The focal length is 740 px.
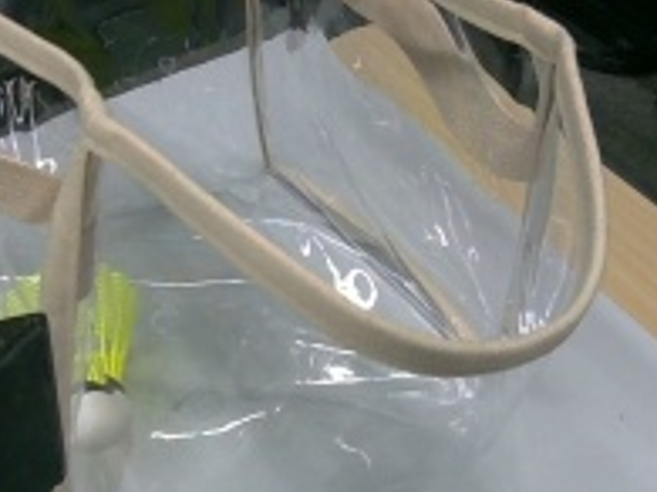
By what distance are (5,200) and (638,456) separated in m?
0.288

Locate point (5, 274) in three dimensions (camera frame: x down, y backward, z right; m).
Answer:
(0.016, -0.394, -0.171)

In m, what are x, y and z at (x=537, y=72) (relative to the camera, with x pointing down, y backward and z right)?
(-0.049, -0.210, 0.060)

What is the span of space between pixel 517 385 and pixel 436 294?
6.3 centimetres

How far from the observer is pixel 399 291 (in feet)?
1.297

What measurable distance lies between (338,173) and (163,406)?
6.64 inches

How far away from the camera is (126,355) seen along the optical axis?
1.112ft

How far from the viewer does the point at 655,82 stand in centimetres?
156.9

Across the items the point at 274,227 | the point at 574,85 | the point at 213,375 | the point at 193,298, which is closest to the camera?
the point at 574,85

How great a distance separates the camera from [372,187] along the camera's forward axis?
42.7 centimetres

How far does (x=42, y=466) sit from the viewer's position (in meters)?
0.082

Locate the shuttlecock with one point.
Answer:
(102,348)

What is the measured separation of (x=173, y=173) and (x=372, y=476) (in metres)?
0.209

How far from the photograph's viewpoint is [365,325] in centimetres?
13.9

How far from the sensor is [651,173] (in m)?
1.392

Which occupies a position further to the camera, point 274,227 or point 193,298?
point 274,227

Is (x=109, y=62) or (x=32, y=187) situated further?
(x=109, y=62)

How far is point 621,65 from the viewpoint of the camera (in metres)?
1.577
